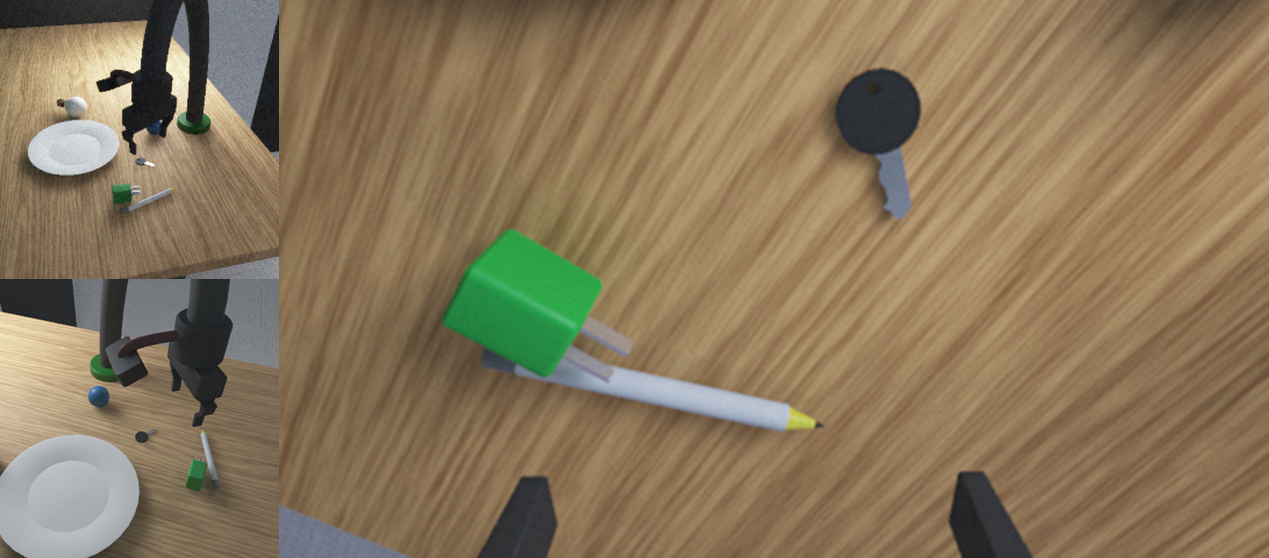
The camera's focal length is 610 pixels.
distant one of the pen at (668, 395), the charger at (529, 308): the pen
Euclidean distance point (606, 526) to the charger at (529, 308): 5.2 in
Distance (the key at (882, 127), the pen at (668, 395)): 4.7 in
